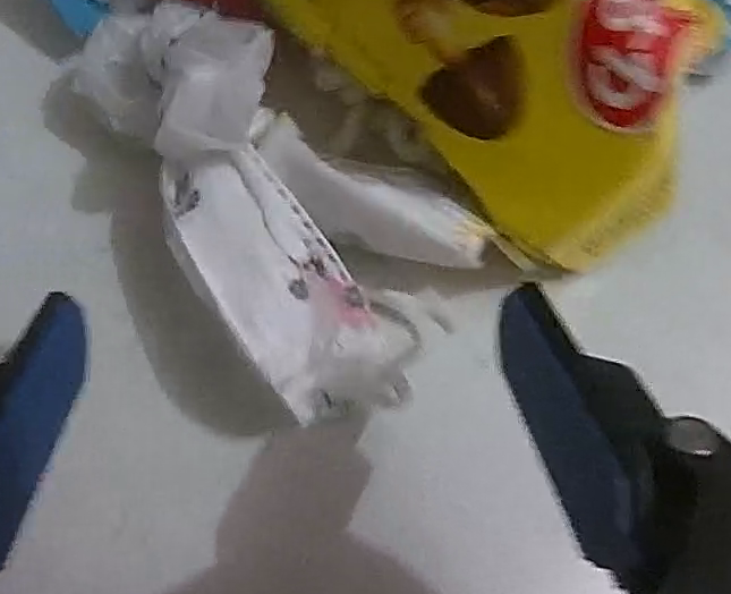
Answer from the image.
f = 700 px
> Is the spot at (129, 371) nearer than 3 in to the camera or not? Answer yes or no.
No.
> How far does the spot at (545, 43) sit from the spot at (122, 1)?
4.9 in.
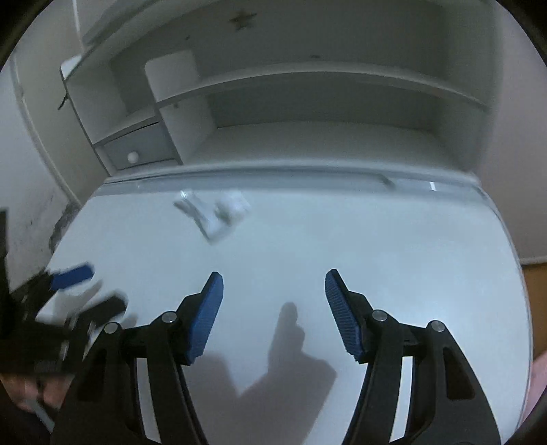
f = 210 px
> Is the spot at (139, 181) nearer than 26 in to the camera or not? Answer yes or no.
Yes.
> How far does the spot at (267, 150) sit from the spot at (139, 181)?
9.9 in.
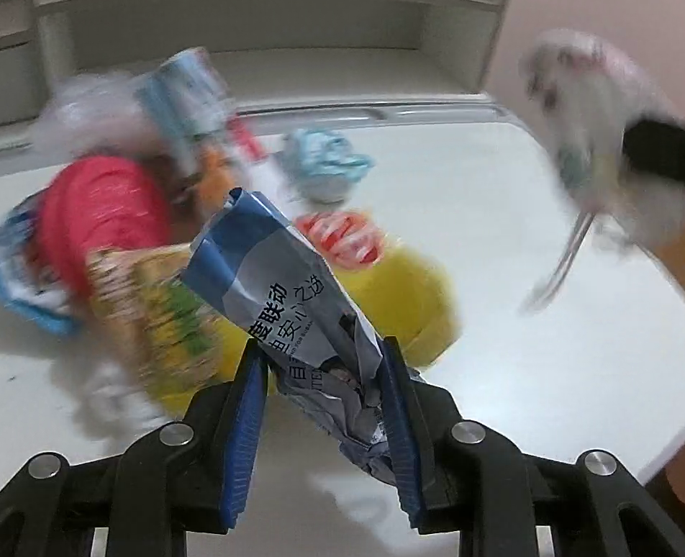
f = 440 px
> Is the spot at (298, 514) nearer than 2.9 in to the camera or not? Answer yes or no.
No.
> How far does the spot at (345, 78) sit from the spot at (593, 260)?
13.1 in.
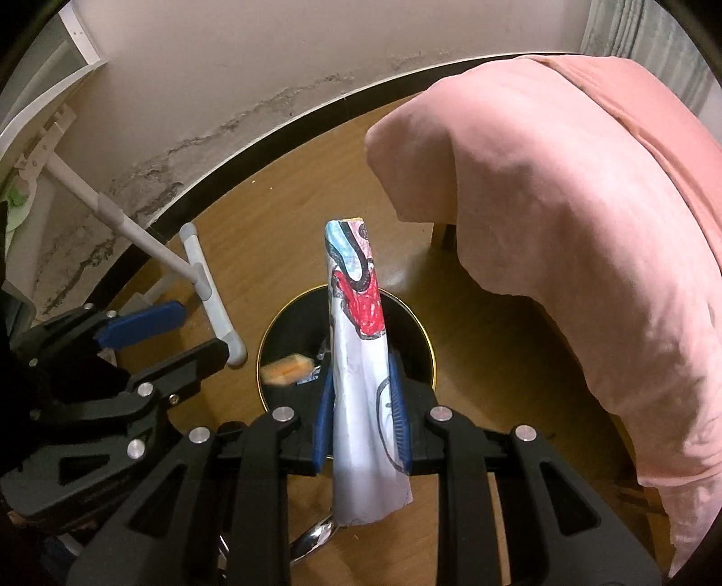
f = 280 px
> Is the spot at (498, 226) nearer than 20 in to the camera or not? Answer yes or no.
Yes.
> How far does the spot at (530, 488) sit from the spot at (333, 64)?
39.3 in.
